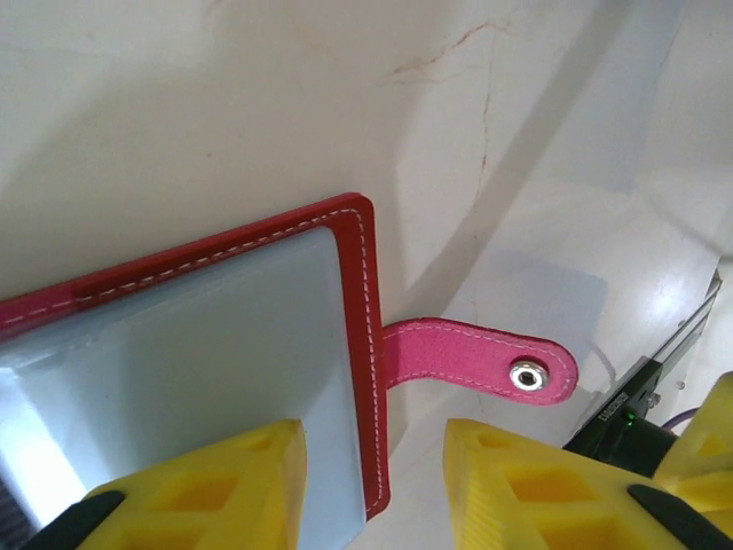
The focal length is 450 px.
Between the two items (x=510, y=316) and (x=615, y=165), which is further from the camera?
(x=615, y=165)

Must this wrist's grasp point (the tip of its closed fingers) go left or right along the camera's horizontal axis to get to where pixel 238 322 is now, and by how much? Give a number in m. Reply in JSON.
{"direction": "left", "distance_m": 0.024}

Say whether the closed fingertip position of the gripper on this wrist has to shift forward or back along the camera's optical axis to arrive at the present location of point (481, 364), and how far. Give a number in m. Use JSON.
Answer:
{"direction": "forward", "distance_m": 0.028}

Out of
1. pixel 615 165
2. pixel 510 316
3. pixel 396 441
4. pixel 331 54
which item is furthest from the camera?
pixel 615 165

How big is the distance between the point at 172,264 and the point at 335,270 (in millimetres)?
31

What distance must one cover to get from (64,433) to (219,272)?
32mm

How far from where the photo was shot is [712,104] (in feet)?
0.87

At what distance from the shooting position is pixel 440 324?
0.399 feet

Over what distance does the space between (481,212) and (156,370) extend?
100 mm

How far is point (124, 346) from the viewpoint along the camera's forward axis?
0.221 feet

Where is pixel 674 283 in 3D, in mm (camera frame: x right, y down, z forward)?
(243, 7, 353)

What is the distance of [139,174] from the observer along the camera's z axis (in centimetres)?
6.9

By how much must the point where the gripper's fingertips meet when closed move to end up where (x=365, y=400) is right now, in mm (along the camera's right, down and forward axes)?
(-2, -2, 24)

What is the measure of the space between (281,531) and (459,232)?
0.294ft

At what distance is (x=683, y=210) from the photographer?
0.976ft

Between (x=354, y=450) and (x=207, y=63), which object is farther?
(x=354, y=450)

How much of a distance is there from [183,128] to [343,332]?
51 mm

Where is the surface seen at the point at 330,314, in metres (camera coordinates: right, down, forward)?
(-0.008, 0.008, 0.095)

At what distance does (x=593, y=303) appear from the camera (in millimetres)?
235

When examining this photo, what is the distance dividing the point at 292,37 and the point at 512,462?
0.08m

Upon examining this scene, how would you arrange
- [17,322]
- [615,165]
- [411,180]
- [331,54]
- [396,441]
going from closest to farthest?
[17,322], [331,54], [411,180], [396,441], [615,165]

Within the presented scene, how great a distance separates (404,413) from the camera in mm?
144

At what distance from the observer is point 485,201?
0.14 m

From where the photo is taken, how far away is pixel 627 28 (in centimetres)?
16.0

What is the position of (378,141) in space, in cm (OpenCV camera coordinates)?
(0.3, -2.9, 9.9)

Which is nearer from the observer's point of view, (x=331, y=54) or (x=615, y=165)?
(x=331, y=54)

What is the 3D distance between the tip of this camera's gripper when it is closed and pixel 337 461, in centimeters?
2.4
